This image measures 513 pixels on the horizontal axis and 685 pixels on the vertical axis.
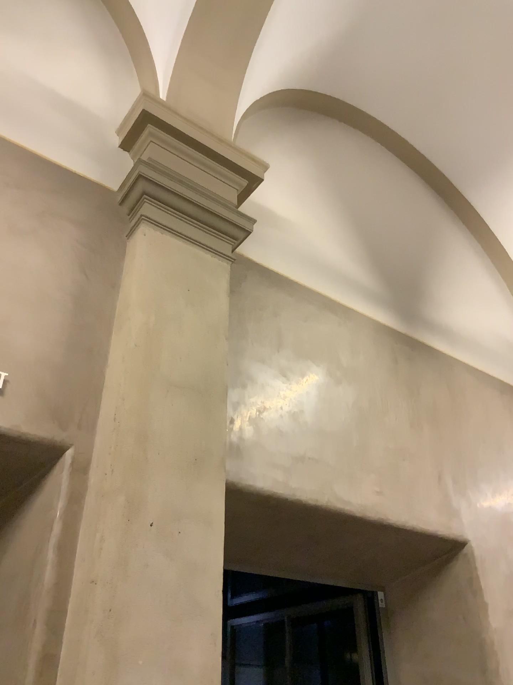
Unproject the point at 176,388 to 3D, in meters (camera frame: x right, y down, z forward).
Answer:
(-0.35, 0.23, 2.51)

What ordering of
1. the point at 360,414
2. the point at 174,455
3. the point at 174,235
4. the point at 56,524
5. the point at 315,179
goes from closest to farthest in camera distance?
the point at 56,524 < the point at 174,455 < the point at 174,235 < the point at 360,414 < the point at 315,179

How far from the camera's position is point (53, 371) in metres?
2.39

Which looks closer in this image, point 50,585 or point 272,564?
point 50,585

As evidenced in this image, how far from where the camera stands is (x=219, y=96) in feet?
12.3

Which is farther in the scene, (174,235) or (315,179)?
(315,179)

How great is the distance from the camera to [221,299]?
299 cm

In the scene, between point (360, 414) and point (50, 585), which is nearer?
point (50, 585)

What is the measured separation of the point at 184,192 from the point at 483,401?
2890 millimetres

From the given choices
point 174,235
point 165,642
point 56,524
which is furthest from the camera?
point 174,235

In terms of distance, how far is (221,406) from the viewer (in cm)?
265

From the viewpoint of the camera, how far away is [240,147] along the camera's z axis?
4.24 meters

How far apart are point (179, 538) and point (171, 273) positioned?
1258 millimetres

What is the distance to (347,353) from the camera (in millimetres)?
3734

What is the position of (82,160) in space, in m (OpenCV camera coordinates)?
(-0.93, -0.95, 3.09)

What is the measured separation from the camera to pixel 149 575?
2043 millimetres

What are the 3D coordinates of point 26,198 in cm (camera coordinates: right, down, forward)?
(-109, -66, 273)

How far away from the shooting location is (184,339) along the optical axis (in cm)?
268

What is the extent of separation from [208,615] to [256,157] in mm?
2932

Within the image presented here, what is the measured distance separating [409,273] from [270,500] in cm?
267

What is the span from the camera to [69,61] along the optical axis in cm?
341

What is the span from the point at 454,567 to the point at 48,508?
8.38 ft

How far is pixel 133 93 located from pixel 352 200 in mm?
2002
